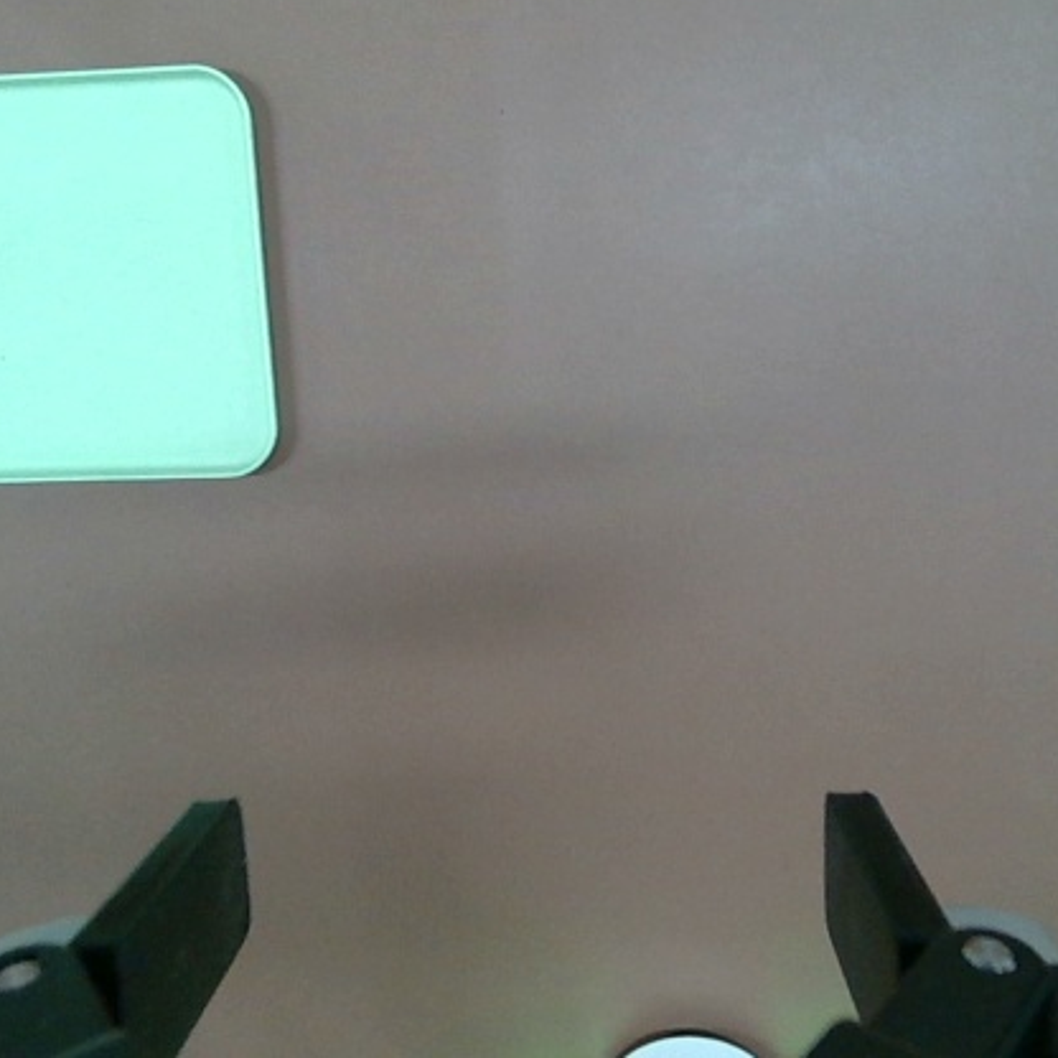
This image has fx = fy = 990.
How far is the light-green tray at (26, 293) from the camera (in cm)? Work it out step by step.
Real size ~ 26.6 cm
Opposite edges: (20, 78), (30, 480)
Apparent size = sqrt((30 - 20)**2 + (480 - 78)**2) = 402 px
Distance from the camera = focal length * real size / apparent size = 990 * 26.6 / 402 = 65.5 cm
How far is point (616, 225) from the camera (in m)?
0.630
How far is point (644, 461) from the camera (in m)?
0.653
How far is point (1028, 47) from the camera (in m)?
0.598
